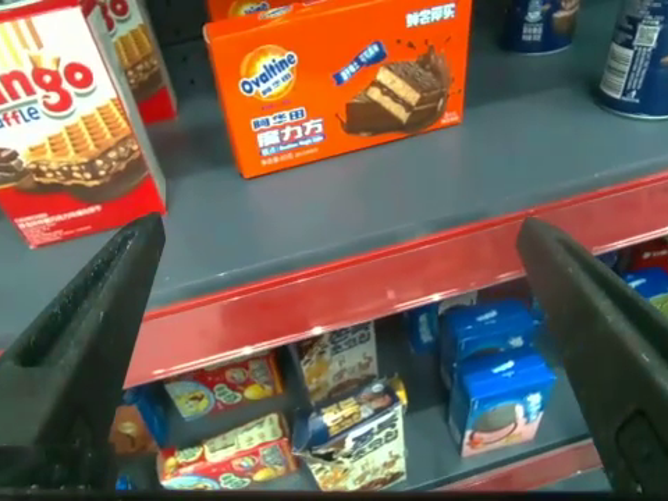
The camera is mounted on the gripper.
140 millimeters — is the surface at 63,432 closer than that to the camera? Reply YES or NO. YES
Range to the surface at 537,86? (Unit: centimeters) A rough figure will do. 40 centimeters
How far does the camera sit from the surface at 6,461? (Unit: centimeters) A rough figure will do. 6 centimeters
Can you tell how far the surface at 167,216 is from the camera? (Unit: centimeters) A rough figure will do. 31 centimeters
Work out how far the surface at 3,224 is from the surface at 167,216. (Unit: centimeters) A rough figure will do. 13 centimeters
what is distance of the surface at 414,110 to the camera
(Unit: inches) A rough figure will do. 13 inches
